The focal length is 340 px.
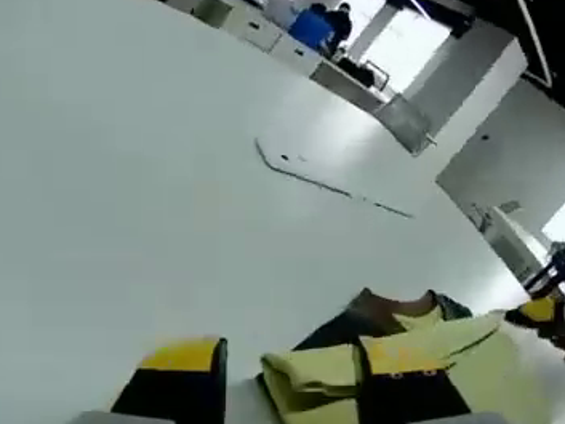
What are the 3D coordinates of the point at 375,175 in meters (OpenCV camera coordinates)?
(0.154, -0.061, 0.544)

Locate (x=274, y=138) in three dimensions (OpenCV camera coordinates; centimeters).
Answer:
(-1.0, -8.7, 39.5)

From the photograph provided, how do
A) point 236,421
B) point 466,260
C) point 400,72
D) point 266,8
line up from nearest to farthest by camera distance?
point 236,421 < point 466,260 < point 266,8 < point 400,72

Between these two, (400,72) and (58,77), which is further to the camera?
(400,72)

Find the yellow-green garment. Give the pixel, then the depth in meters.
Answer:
[500, 389], 0.250 meters

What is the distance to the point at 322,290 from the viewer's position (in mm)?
232

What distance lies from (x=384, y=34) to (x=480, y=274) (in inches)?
233.12

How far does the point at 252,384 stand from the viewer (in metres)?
0.14

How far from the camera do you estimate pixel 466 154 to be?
14.692 ft

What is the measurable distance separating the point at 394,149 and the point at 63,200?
0.86m

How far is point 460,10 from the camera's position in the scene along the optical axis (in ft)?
12.08

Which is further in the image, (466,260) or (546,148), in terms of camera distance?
(546,148)

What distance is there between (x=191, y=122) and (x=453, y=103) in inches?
163.43

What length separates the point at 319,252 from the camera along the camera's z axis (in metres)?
0.27

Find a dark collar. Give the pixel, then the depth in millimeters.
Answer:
(399, 308), 260 millimeters

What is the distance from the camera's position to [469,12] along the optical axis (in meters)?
3.52

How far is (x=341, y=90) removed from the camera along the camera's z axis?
2577 mm

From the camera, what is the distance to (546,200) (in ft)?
11.55

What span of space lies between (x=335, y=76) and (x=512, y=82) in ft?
9.67
